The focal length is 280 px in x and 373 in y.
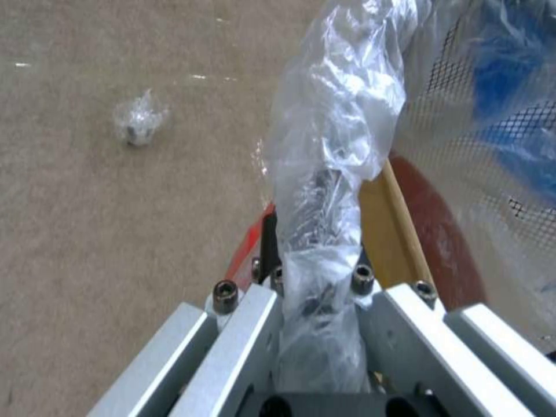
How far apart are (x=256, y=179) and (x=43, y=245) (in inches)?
14.89

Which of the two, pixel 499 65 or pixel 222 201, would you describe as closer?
pixel 499 65

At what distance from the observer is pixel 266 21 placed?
0.871 m

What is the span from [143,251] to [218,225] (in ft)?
0.440

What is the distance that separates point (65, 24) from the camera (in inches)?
23.79

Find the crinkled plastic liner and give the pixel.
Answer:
[324, 191]

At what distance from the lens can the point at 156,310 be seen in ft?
1.474

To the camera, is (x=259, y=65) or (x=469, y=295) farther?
(x=259, y=65)

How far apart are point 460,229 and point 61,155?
59.2cm

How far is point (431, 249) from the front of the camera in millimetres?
211

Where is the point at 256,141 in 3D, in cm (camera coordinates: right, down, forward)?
(-4.7, -11.5, 66.5)

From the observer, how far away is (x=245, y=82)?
73.1 cm

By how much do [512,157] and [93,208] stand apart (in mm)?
548

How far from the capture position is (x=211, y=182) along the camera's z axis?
1.899ft

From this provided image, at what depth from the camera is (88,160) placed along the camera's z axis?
1.665 ft

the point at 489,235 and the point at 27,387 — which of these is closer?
the point at 489,235

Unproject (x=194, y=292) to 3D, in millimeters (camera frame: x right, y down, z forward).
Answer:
(-140, 108, 481)

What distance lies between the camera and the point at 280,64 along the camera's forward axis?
0.810 m
